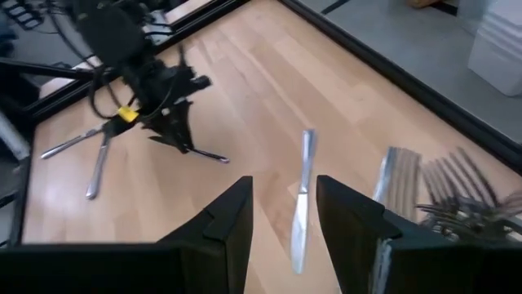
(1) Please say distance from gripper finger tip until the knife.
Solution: The knife sits 10.9 inches from the gripper's fingertips.
